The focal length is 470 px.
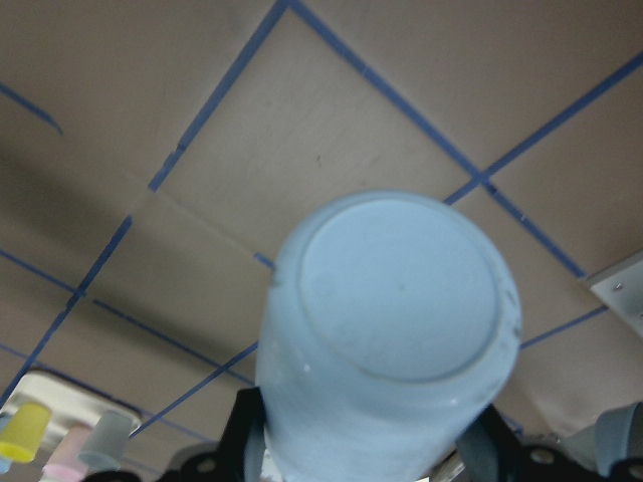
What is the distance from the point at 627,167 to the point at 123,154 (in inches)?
19.29

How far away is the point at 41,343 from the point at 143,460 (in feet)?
1.346

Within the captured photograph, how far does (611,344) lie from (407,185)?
1.209 ft

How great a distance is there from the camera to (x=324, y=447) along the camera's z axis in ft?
0.403

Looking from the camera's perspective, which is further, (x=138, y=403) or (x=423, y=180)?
(x=138, y=403)

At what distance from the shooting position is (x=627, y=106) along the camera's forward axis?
394 mm

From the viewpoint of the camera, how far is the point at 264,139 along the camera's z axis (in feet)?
1.481

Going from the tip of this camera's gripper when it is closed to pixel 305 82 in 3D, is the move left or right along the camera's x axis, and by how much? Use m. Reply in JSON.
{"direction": "left", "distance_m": 0.027}

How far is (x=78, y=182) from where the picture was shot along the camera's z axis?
51.3cm

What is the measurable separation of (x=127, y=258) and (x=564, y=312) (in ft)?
1.785

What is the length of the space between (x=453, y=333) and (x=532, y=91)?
0.353 metres

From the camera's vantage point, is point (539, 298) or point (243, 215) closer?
point (243, 215)

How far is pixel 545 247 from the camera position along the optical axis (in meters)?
0.504

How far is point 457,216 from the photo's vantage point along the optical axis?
123 mm

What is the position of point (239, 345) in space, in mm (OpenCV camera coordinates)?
(-123, 154, 687)

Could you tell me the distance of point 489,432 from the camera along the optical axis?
0.122 m

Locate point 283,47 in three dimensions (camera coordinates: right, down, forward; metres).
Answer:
(-0.033, -0.162, 0.392)

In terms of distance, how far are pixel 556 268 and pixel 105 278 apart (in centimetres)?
55.6

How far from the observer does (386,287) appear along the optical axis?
0.113 m

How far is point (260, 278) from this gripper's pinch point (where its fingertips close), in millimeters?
436

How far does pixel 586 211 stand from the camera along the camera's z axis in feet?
1.536

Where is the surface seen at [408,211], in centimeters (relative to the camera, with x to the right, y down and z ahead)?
(2.2, -0.8, 12.2)

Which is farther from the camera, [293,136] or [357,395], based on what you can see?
[293,136]

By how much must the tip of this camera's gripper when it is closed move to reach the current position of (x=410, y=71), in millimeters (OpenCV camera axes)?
(61, -200, 233)

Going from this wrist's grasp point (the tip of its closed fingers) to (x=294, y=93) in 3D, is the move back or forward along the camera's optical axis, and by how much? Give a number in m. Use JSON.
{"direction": "forward", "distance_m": 0.257}

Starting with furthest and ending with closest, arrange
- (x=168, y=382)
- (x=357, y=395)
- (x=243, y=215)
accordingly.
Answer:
(x=168, y=382) → (x=243, y=215) → (x=357, y=395)

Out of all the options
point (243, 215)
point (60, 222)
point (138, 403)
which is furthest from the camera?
point (138, 403)
